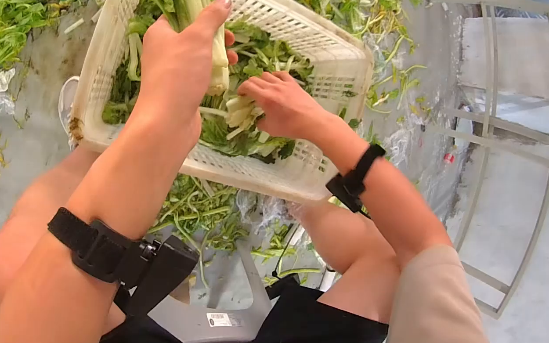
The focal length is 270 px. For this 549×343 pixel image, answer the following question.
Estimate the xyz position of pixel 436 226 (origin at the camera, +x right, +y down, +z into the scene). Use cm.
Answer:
(22.2, 7.3, 31.1)

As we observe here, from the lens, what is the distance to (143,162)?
0.512 feet

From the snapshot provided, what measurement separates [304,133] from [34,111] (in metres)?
0.681

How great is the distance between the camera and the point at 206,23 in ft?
0.595

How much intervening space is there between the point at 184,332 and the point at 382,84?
1051mm

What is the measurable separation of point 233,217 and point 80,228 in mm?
709

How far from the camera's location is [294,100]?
1.371 ft

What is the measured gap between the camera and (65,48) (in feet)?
1.600

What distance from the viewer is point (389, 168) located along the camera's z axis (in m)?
0.361

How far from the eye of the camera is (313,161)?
0.661 metres

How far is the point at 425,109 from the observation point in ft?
3.822

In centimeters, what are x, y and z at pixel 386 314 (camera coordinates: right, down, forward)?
(18.4, 21.7, 35.3)

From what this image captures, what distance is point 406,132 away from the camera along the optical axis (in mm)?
1094

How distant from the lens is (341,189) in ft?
1.389

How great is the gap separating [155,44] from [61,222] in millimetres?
149

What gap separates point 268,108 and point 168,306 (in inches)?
15.27

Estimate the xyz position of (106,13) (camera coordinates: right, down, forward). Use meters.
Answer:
(-0.242, -0.245, 0.298)
